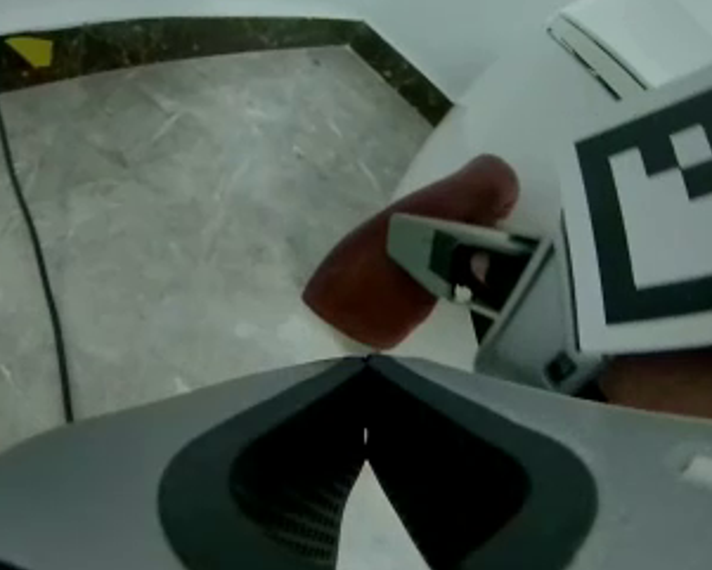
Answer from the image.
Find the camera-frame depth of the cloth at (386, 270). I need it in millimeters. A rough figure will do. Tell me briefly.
Close to 205 mm.

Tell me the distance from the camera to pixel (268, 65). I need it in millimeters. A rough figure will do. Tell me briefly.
It's about 659 mm away.

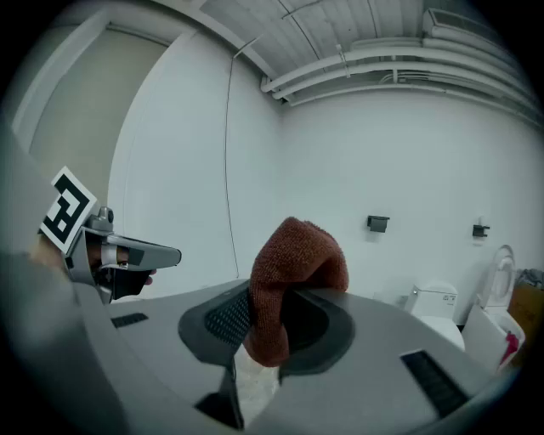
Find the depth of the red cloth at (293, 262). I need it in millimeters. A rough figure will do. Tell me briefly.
Close to 72 mm.

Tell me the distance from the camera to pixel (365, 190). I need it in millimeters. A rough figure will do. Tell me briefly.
It's about 1041 mm away.

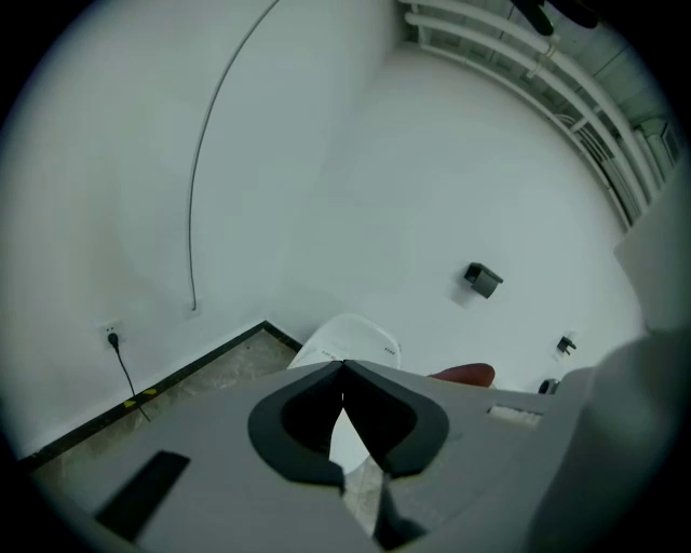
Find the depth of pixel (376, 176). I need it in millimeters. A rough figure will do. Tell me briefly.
Close to 850 mm.

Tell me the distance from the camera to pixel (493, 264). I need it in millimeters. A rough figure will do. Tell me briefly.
It's about 750 mm away.

